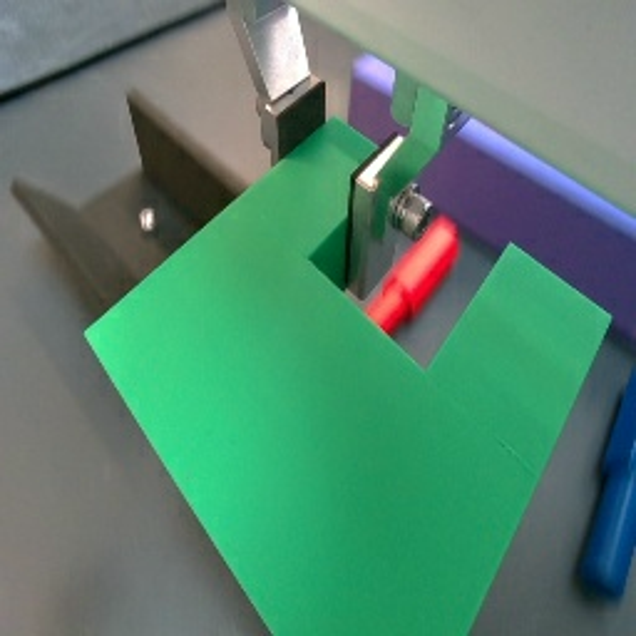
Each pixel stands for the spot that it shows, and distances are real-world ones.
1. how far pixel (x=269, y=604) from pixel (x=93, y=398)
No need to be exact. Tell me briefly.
Roughly 158 mm.
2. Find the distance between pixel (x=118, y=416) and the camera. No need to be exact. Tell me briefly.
Roughly 197 mm.
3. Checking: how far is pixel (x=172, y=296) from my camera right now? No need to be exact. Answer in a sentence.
The camera is 117 mm from pixel (x=172, y=296).
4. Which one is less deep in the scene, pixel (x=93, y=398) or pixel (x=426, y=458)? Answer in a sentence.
That would be pixel (x=426, y=458).
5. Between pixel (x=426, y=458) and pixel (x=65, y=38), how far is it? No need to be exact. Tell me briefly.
Roughly 419 mm.
